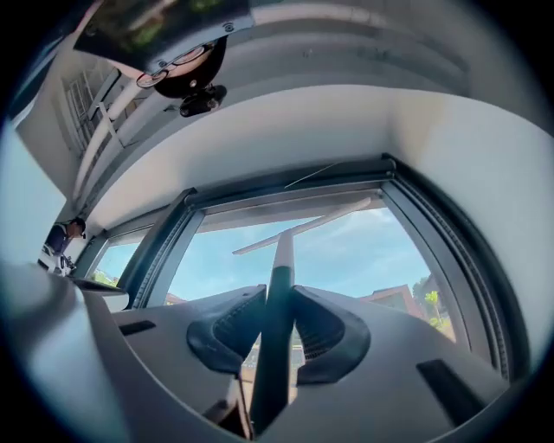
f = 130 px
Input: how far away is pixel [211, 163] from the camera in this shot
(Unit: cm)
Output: 47.0 cm
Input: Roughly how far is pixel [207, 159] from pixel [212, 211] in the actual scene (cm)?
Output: 21.9 cm
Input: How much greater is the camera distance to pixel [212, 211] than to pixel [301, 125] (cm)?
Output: 15.4 cm
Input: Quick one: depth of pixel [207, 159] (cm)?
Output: 45.9 cm
